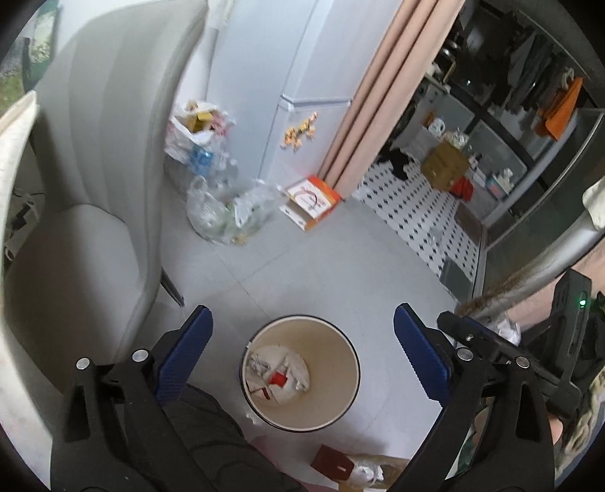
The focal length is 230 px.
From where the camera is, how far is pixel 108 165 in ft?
1.047

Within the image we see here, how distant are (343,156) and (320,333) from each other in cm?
94.1

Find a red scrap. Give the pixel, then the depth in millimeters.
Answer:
(277, 373), 574 millimeters

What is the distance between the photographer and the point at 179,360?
0.074m

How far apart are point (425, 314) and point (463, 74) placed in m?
2.476

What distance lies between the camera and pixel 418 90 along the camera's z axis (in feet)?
4.019

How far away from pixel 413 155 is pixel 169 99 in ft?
8.950

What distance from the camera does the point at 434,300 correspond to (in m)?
1.187

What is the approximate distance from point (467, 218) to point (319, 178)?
5.862ft

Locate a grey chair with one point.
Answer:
(93, 189)

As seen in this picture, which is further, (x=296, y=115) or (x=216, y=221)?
(x=216, y=221)

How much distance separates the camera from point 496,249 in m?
1.574

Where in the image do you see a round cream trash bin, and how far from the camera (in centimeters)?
(340, 352), 47.2 centimeters

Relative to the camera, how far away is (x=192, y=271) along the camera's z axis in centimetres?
85.2

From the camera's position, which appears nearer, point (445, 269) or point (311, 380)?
point (311, 380)

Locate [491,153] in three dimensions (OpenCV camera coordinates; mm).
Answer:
(2125, -1029, 1827)

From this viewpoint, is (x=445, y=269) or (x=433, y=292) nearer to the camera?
(x=433, y=292)

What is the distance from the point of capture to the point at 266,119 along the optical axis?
0.773 m

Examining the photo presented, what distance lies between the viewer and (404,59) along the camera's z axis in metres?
0.681

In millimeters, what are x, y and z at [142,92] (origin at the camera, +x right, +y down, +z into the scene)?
(-191, -181, 183)
